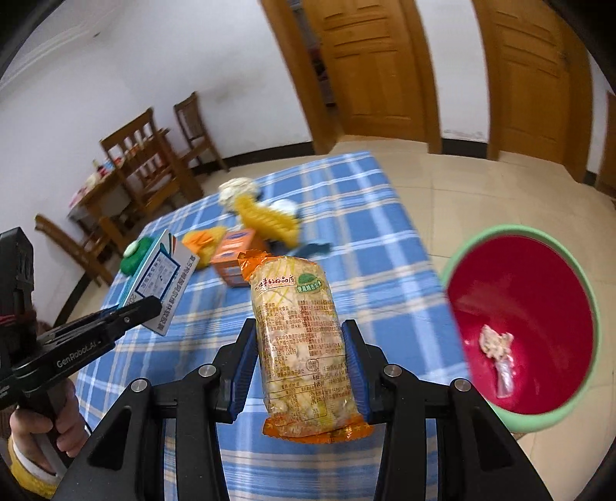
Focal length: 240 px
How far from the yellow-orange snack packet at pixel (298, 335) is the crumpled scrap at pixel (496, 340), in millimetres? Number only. 431
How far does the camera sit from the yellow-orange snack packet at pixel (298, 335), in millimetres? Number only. 99
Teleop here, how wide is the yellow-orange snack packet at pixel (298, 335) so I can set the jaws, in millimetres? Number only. 39
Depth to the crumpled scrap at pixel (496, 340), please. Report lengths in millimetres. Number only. 311
